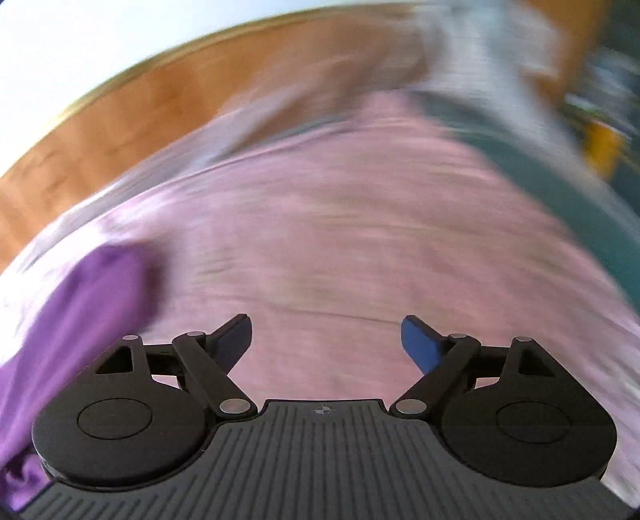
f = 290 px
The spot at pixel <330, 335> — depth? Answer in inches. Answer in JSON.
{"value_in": 9.6}
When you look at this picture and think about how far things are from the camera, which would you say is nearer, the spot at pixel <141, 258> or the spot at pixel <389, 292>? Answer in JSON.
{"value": "spot at pixel <389, 292>"}
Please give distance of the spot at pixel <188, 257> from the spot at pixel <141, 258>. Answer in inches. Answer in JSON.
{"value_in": 2.9}
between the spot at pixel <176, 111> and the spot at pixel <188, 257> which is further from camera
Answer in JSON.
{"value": "spot at pixel <176, 111>"}
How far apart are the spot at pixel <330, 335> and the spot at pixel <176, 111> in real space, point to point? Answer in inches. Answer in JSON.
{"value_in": 17.3}
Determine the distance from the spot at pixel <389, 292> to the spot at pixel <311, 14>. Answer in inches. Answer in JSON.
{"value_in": 18.1}
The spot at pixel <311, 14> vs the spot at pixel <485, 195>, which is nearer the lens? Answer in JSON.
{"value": "spot at pixel <485, 195>"}
